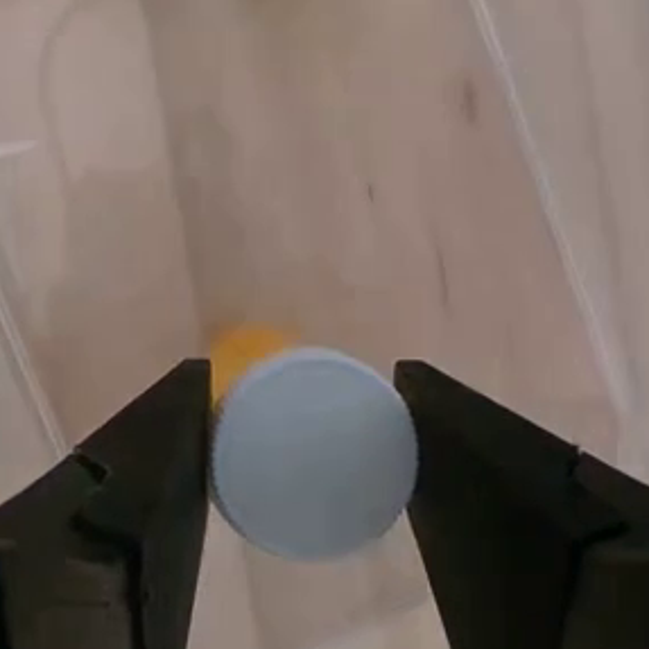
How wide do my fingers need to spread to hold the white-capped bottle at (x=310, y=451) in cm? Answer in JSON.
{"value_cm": 2.6}
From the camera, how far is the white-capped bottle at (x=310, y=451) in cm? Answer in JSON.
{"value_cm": 9.0}
